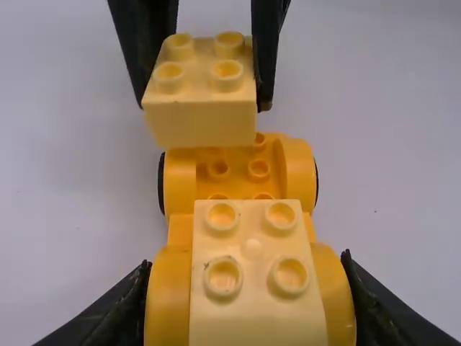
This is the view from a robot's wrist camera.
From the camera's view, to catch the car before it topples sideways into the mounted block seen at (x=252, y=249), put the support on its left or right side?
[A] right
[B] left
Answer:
[A]
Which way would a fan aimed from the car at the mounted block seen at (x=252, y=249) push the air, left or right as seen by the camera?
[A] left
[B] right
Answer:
[B]
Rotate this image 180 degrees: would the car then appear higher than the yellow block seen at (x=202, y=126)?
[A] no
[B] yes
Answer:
[B]
